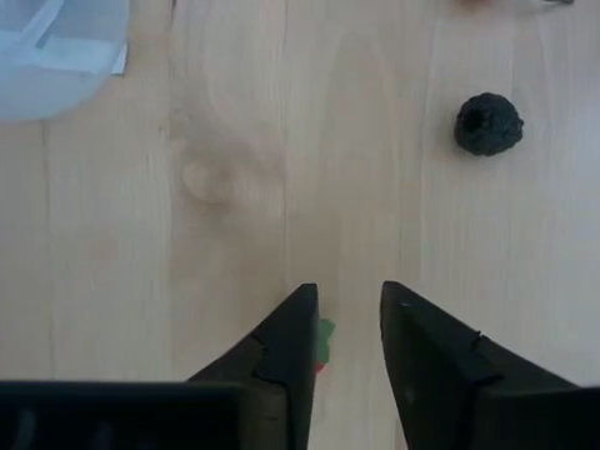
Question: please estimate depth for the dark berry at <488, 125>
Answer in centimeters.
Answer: ~15.6 centimeters

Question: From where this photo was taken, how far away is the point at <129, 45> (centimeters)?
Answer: ~15.8 centimeters

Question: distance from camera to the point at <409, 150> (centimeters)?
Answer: ~16.8 centimeters

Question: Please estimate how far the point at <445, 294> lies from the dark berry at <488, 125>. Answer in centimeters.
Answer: ~7.0 centimeters

